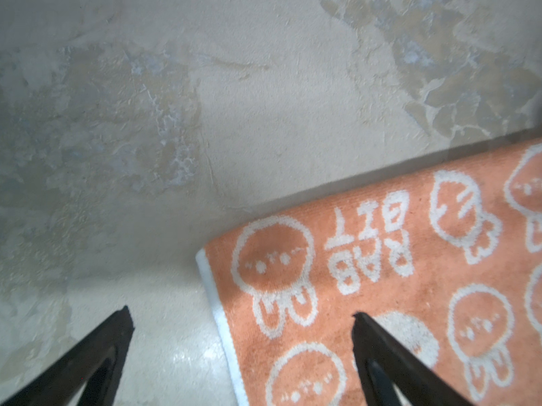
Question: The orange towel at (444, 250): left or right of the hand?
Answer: Right.

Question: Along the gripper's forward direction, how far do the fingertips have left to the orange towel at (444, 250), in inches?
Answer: About 2.1 inches.

